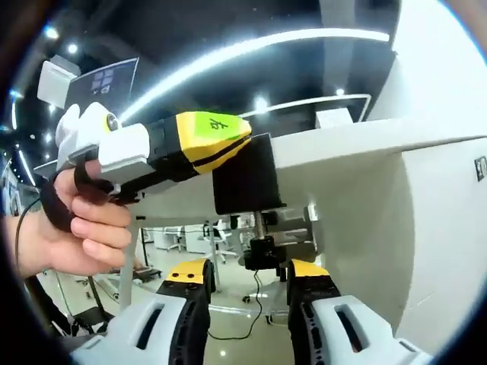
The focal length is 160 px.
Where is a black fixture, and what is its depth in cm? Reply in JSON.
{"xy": [247, 182], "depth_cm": 11.5}
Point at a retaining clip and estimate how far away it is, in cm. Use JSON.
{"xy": [265, 252], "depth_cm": 11.3}
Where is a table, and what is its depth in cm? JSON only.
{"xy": [358, 144], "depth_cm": 9.6}
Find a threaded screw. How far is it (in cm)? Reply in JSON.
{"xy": [261, 226], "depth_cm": 12.3}
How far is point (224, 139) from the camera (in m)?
0.094
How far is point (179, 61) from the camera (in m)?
1.693
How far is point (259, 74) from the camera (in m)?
2.254
